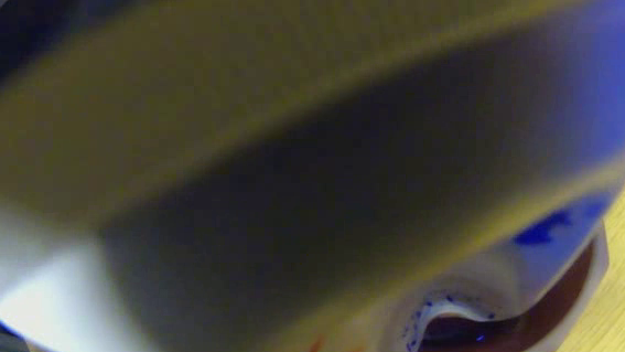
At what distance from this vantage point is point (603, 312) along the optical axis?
0.113 metres

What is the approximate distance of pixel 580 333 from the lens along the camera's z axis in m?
0.115

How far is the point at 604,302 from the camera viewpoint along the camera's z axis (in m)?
0.115

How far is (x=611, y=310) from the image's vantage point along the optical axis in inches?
4.41
